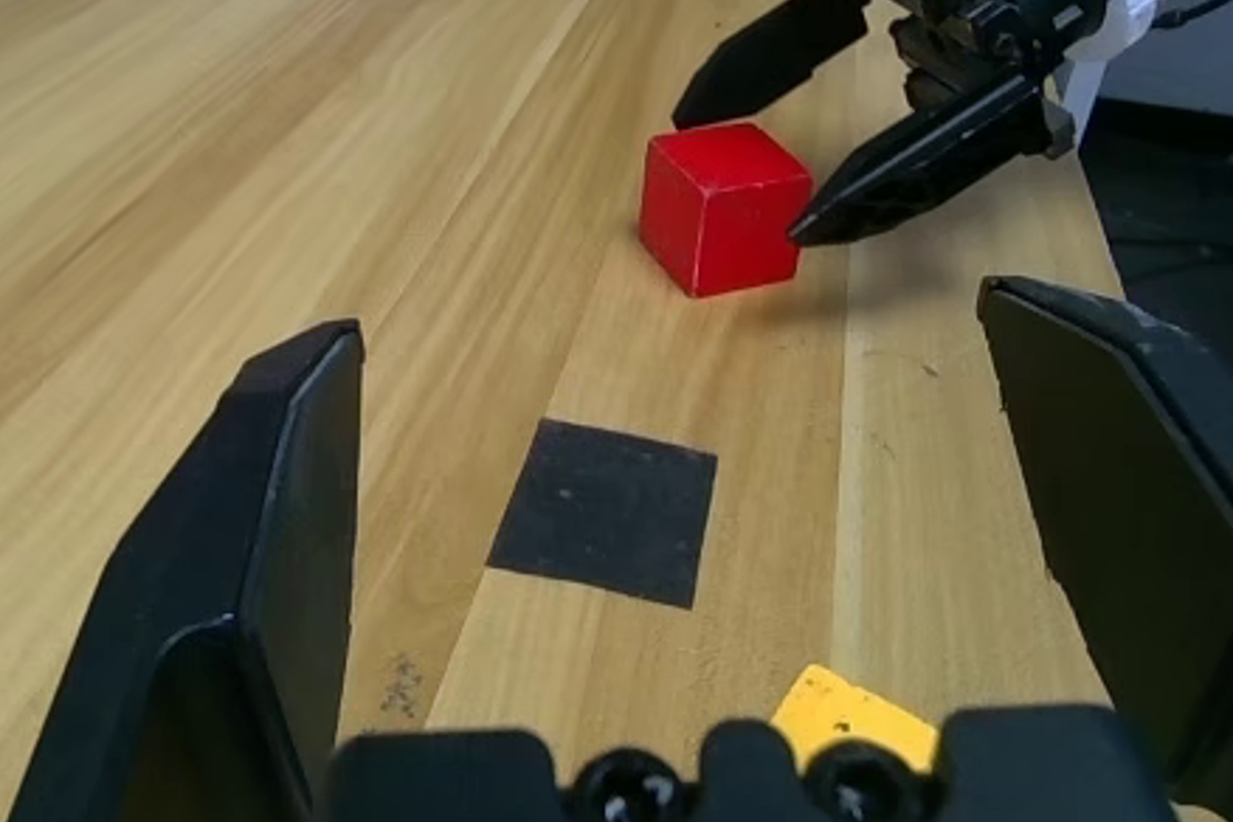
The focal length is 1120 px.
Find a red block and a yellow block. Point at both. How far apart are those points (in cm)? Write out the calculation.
Red block: pixel (722, 190), depth: about 34.2 cm
Yellow block: pixel (829, 710), depth: about 18.9 cm
Gap across the image: about 10.3 cm
Depth gap = 34.2 - 18.9 = 15.3 cm
Straight-line distance = sqrt(gap across the image^2 + depth gap^2) = sqrt(10.3^2 + 15.3^2) = 18.4 cm
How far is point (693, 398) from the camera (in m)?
0.32
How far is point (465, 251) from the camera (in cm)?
37.5
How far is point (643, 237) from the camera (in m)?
0.39
